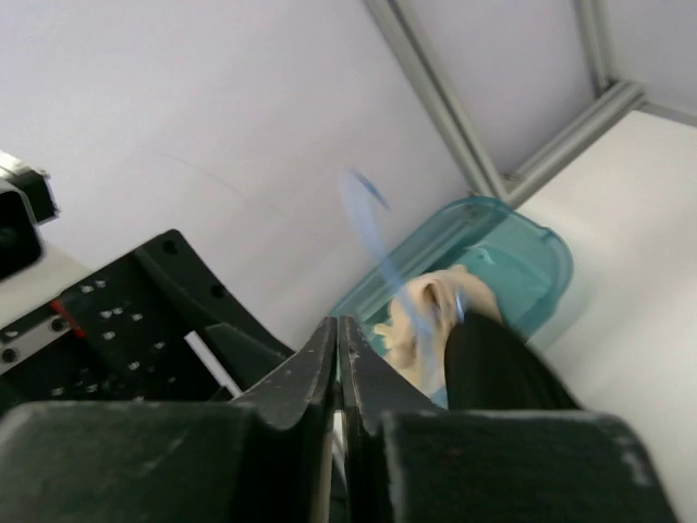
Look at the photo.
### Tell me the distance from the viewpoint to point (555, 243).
approximately 54.4cm

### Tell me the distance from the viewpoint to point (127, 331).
approximately 19.5cm

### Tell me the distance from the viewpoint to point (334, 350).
approximately 10.9cm

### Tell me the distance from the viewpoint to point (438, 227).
approximately 70.6cm

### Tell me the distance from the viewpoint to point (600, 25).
approximately 65.3cm

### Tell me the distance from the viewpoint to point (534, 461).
approximately 3.1cm

